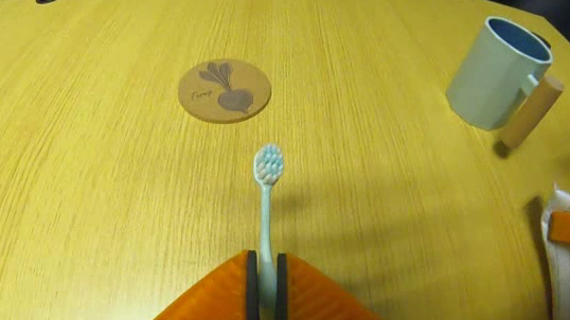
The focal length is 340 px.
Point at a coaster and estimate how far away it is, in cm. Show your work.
Position in the image: (223, 88)
Edges: (178, 90), (270, 90)
Apparent size = 270 − 178 = 92 px
Real size ≈ 8.0 cm
Depth = focal length × real size ÷ apparent size = 340 × 8.0 ÷ 92 = 29.6 cm
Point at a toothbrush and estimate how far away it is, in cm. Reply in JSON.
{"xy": [269, 154], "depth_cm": 16.9}
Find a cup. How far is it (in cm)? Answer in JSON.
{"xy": [510, 58], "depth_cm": 21.9}
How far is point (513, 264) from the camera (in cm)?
18.7
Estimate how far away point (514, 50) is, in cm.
21.3
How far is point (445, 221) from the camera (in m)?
0.213
